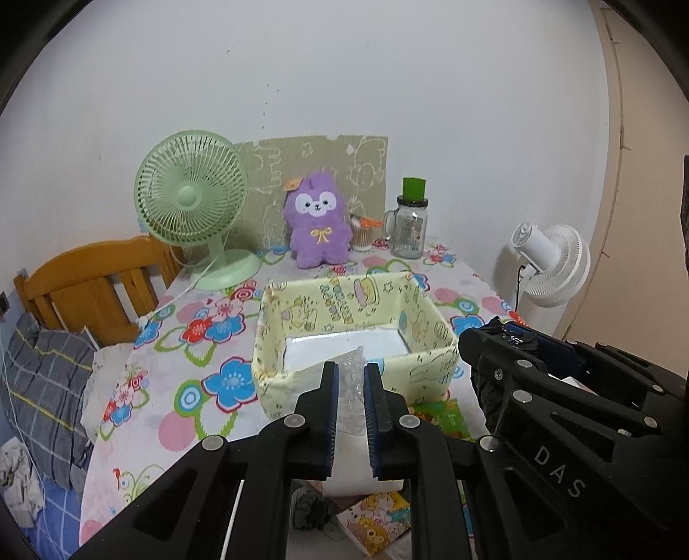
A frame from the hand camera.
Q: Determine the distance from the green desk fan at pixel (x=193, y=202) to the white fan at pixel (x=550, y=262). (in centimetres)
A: Just about 91.5 centimetres.
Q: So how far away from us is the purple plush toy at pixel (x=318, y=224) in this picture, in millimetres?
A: It's 541 millimetres away.
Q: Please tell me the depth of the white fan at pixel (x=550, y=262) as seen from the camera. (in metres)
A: Approximately 0.629 metres.
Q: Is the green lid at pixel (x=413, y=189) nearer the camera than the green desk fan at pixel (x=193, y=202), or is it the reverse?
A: The green desk fan is in front.
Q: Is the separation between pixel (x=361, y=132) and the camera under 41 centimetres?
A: nope
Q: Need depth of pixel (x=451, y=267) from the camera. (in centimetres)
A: It's roughly 57.6 centimetres from the lens.
